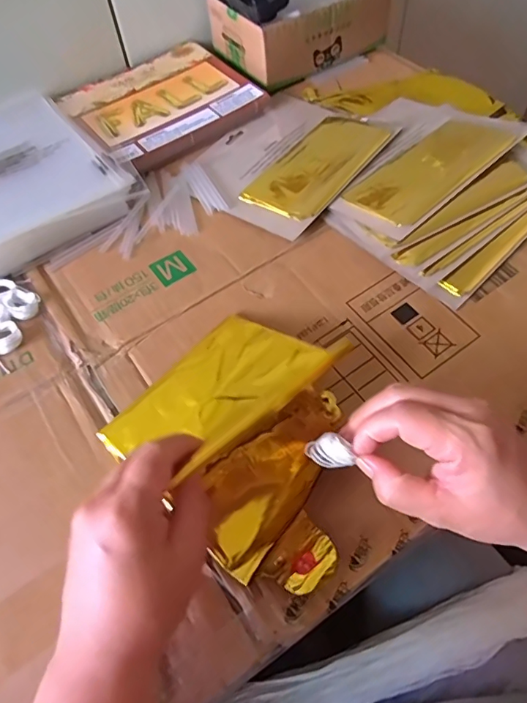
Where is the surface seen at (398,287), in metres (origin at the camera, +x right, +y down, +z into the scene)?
(0.115, -0.055, 0.423)

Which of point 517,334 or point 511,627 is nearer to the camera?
point 517,334

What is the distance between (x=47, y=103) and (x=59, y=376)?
1.183 feet

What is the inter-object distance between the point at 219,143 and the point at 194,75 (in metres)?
0.122

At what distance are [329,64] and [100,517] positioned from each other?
582 mm

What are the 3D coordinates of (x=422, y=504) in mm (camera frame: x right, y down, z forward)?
(87, 84, 270)

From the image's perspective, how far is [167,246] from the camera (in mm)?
468

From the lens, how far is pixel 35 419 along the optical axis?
37.7 cm

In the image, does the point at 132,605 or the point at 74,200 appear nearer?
the point at 132,605

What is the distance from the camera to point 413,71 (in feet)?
2.001

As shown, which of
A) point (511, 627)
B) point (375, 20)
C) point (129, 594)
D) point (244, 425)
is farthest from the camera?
point (375, 20)

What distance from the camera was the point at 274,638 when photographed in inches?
11.97

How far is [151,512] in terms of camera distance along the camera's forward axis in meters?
0.251

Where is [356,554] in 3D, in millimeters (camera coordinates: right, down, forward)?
(60, 132, 321)

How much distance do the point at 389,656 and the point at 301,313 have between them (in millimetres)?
307

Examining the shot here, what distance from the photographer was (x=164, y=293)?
43.5 cm

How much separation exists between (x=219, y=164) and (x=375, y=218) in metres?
0.182

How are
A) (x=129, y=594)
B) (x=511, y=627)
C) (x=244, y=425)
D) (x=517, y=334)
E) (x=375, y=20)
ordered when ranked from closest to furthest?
(x=129, y=594) < (x=244, y=425) < (x=517, y=334) < (x=511, y=627) < (x=375, y=20)

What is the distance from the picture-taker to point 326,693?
0.418 m

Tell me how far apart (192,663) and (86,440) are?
166mm

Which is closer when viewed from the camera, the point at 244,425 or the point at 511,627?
the point at 244,425

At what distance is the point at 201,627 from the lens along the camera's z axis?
0.307 meters

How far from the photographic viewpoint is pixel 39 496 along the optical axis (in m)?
0.348
